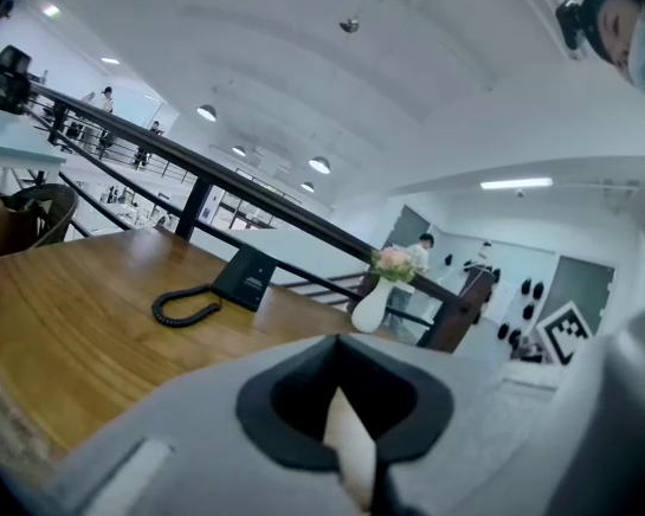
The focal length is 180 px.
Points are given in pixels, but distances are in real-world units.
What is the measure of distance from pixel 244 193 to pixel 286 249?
175.5cm

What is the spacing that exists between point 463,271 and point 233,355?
479.2cm

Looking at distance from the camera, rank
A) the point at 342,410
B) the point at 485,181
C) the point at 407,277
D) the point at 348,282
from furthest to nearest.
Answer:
the point at 348,282
the point at 485,181
the point at 407,277
the point at 342,410

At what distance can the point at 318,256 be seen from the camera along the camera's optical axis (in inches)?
106.41

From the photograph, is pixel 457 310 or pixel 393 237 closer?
pixel 457 310

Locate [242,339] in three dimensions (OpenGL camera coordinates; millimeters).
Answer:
(-193, -196, -393)

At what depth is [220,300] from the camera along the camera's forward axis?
1.558ft

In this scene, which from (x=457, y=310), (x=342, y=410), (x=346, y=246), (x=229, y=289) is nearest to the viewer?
(x=342, y=410)

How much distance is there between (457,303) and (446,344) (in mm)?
393

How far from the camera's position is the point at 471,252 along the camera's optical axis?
3578 mm

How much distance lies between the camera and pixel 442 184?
2.303 metres

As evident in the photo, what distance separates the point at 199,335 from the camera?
0.324 metres

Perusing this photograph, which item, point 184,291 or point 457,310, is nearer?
point 184,291

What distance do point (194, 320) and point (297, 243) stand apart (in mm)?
2230

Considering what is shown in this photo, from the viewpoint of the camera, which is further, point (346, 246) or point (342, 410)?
point (346, 246)

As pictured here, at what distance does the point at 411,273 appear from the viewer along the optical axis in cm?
58.5

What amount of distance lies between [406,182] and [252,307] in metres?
3.332

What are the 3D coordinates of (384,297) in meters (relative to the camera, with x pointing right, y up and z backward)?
(0.230, -0.151, -0.644)

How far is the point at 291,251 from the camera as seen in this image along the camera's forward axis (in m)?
2.519

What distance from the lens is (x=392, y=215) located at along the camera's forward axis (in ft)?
13.147

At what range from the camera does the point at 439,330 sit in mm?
1253

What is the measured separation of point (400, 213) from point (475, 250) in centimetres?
208.6

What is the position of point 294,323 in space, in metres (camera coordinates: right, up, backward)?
(-0.095, -0.221, -0.581)
